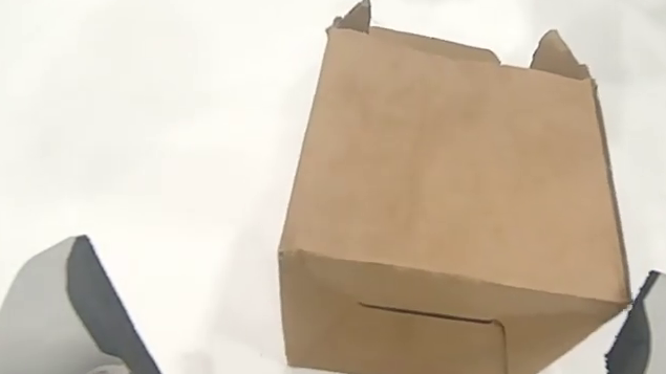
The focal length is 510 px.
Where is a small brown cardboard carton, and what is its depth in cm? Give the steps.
Pixel: (452, 243)
Edges: (296, 176), (618, 221)
Size in pixels = sqrt((618 - 296)^2 + (221 - 176)^2) = 325 px
True size ≈ 8.2 cm
Distance from the camera = focal length * true size / size in pixels = 510 * 8.2 / 325 = 12.9 cm
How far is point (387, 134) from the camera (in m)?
0.13
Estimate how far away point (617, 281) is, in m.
0.12
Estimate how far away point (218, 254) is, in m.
0.20
